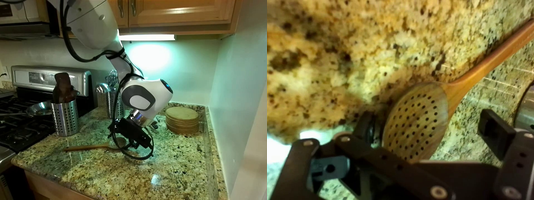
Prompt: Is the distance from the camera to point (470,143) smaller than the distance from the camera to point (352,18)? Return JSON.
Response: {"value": false}

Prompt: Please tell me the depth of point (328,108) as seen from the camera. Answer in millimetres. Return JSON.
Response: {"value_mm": 130}

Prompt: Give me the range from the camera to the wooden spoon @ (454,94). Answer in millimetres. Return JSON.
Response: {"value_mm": 196}

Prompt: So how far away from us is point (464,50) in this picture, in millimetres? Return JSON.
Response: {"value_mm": 202}

